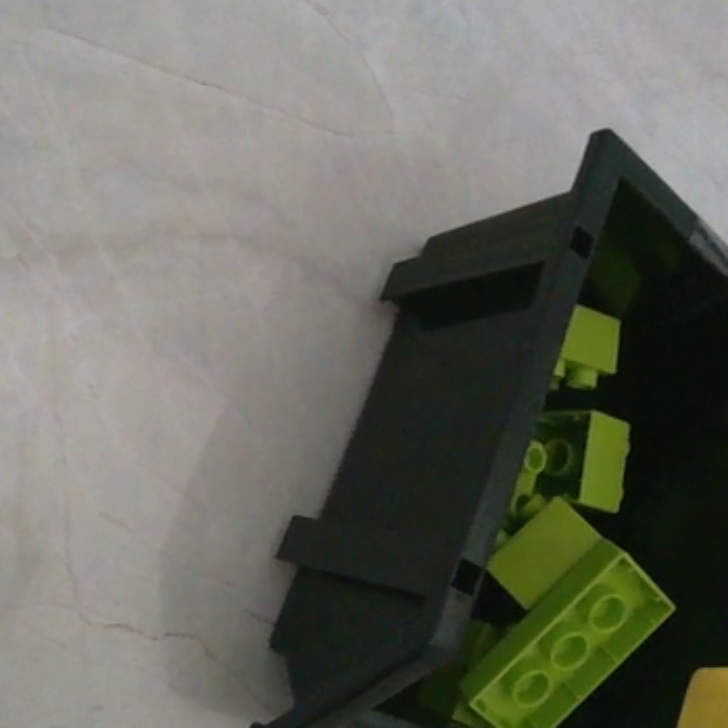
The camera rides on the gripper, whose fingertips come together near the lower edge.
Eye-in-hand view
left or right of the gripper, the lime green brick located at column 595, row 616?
right

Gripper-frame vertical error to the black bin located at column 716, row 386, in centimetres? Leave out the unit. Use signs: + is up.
-4.3

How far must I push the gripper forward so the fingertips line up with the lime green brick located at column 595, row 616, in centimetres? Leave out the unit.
12.4

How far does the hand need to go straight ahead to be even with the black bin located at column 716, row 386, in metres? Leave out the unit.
0.182

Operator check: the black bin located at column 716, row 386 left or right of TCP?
right

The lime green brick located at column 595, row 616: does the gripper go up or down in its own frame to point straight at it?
down

